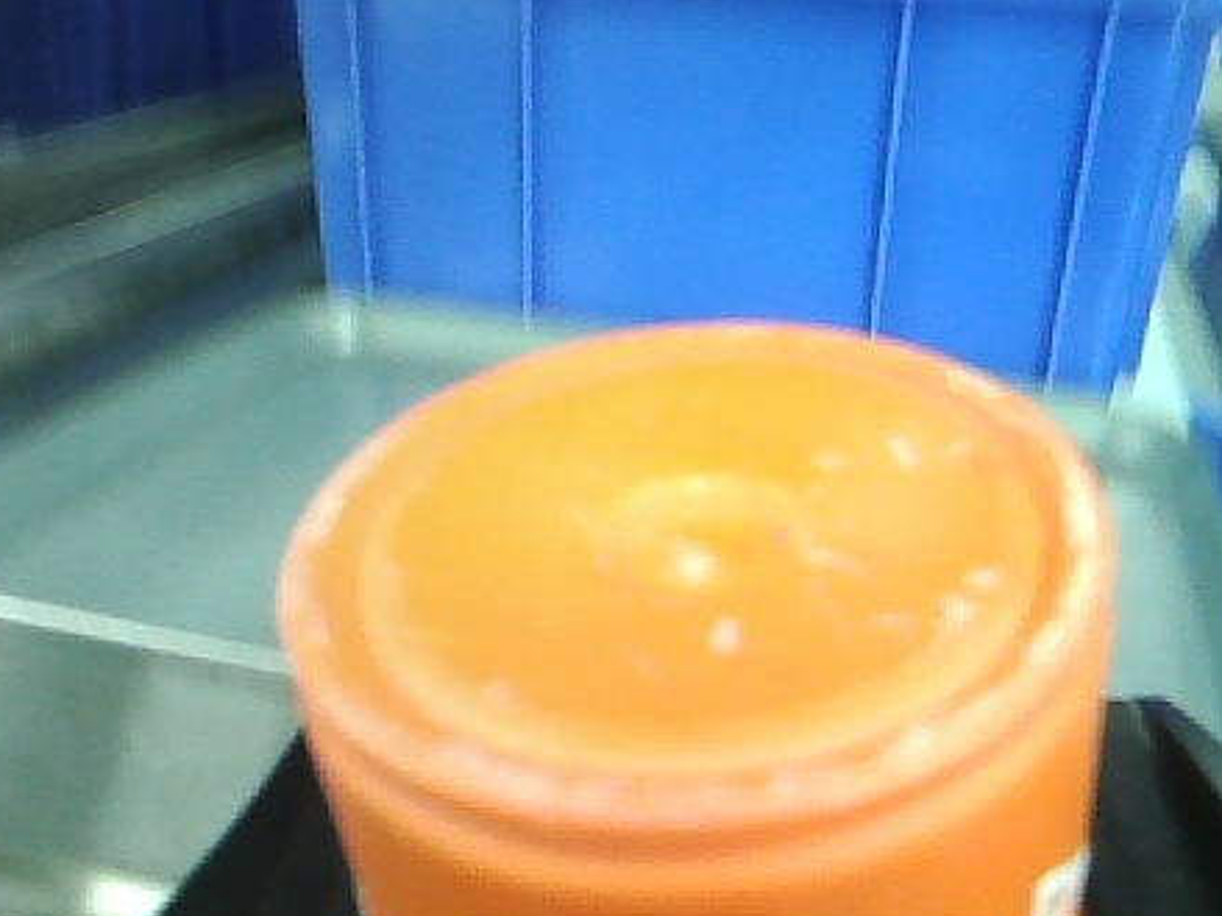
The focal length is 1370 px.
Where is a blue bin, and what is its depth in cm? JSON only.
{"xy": [624, 109], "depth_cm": 50.6}
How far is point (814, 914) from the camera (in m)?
0.065
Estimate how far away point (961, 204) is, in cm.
49.8
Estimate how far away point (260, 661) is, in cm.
30.5
